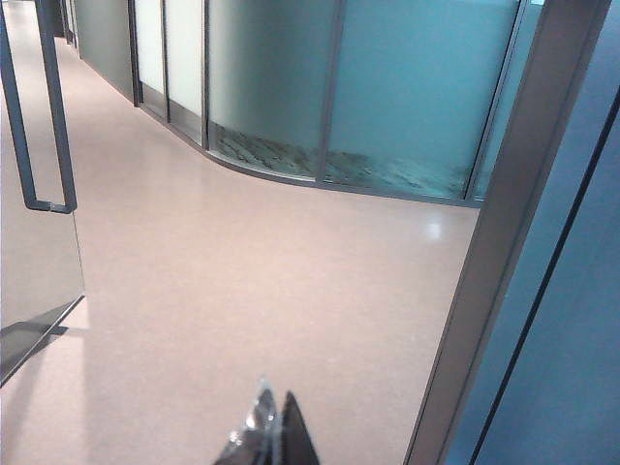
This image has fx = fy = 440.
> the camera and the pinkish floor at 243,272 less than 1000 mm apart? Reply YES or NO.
NO
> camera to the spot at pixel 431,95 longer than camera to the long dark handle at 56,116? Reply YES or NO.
YES
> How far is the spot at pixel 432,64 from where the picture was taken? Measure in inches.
101.4 in
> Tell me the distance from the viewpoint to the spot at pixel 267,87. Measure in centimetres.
273.1 cm
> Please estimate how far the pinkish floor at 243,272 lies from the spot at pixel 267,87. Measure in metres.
1.376 m
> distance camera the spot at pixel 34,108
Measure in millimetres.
1255 mm
